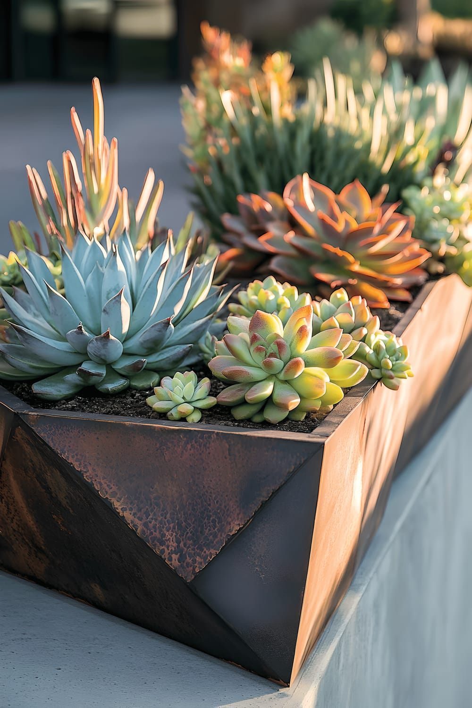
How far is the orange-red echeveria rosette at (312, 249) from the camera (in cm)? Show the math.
Endpoints: (222, 222), (424, 271)
Physical size ≈ 25.6 cm
Apparent size = √((424 − 222)² + (271 − 222)²) = 208 px
Focal length ≈ 1740 px
Depth = focal length × physical size / apparent size = 1740 × 25.6 / 208 = 214.2 cm
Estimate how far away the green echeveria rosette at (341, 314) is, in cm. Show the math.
Endpoints: (312, 321), (379, 321)
Physical size ≈ 7.3 cm
Apparent size = 379 − 312 = 67 px
Depth = focal length × physical size / apparent size = 1740 × 7.3 / 67 = 189.6 cm
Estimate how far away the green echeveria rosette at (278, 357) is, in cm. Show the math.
Endpoints: (209, 368), (368, 369)
Physical size ≈ 16.2 cm
Apparent size = √((368 − 209)² + (369 − 368)²) = 159 px
Depth = focal length × physical size / apparent size = 1740 × 16.2 / 159 = 177.3 cm
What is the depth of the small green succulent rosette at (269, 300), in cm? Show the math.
Endpoints: (238, 292), (310, 304)
Physical size ≈ 8.0 cm
Apparent size = √((310 − 238)² + (304 − 292)²) = 73 px
Depth = focal length × physical size / apparent size = 1740 × 8.0 / 73 = 190.7 cm
